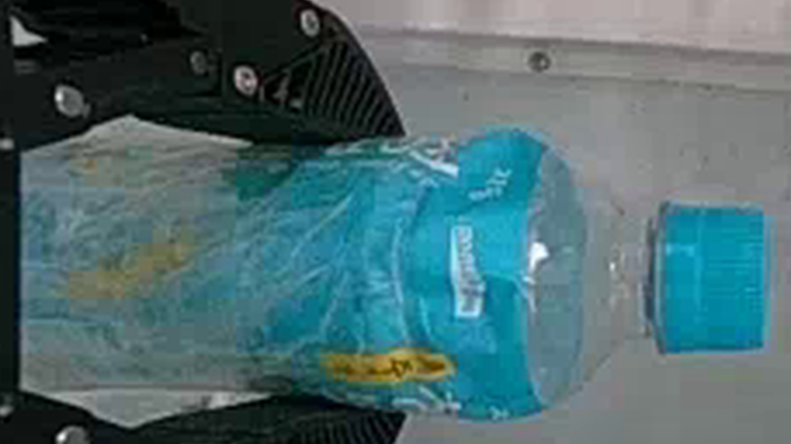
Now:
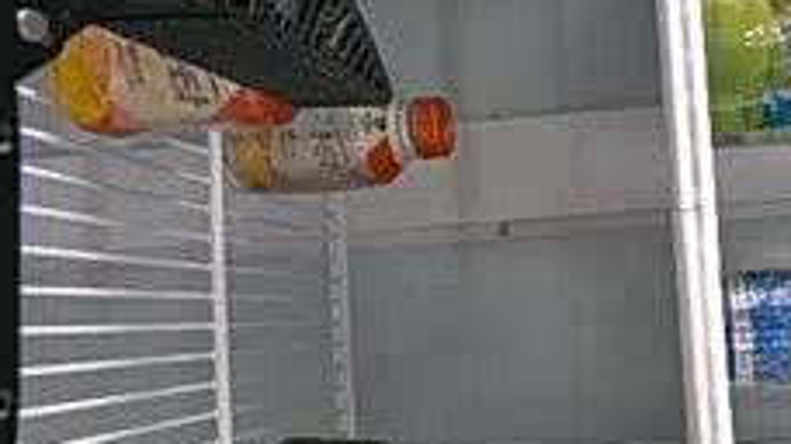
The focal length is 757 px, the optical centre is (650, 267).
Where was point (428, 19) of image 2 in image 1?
out of view
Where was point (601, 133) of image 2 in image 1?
out of view
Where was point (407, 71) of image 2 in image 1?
out of view
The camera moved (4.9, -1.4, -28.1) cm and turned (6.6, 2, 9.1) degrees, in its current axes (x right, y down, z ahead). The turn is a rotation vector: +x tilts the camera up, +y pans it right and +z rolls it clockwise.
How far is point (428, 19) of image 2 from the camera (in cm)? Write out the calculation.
In image 1: out of view, so can't triangulate
Depth: about 63.5 cm
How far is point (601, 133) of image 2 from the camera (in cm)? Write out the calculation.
In image 1: out of view, so can't triangulate
Depth: about 61.2 cm
